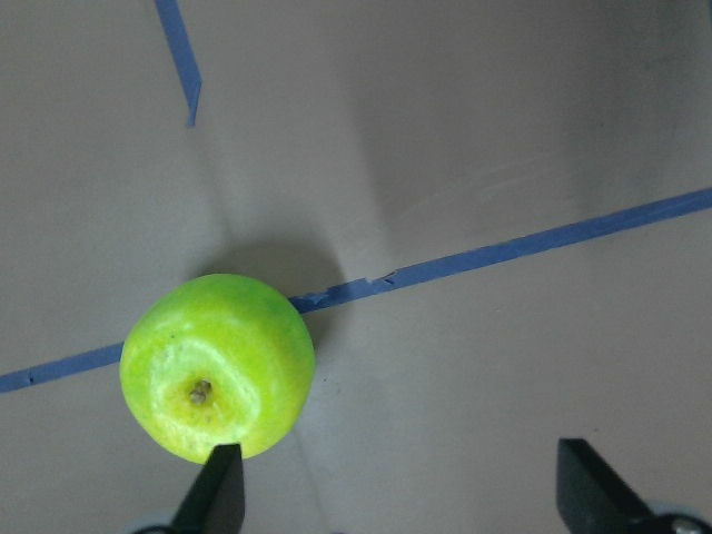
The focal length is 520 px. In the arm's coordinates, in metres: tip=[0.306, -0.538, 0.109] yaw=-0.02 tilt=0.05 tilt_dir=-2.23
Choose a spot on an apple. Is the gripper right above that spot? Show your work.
Apple: pixel (216, 367)
Where the gripper would land: (388, 345)
Offset right in the image: about -0.071 m
Offset up in the image: about 0.011 m (as if seen from straight overhead; perspective puts the point's pixel below the landing spot)
Image right, in the arm's axes = (cos(yaw), sin(yaw)) = (cos(-0.02), sin(-0.02)) = (1.000, -0.020)
Image up, in the arm's axes = (-sin(yaw), cos(yaw)) = (0.020, 1.000)
Move = offset right * image right + offset up * image up = -0.071 * (1.000, -0.020) + 0.011 * (0.020, 1.000) = (-0.071, 0.012) m
Goal = tip + move = (0.306, -0.538) + (-0.071, 0.012) = (0.235, -0.526) m
Distance to move = sqrt((-0.071)^2 + 0.012^2) = 0.072 m
Lined up (within 0.02 m)? 0.072 >= 0.02, so no
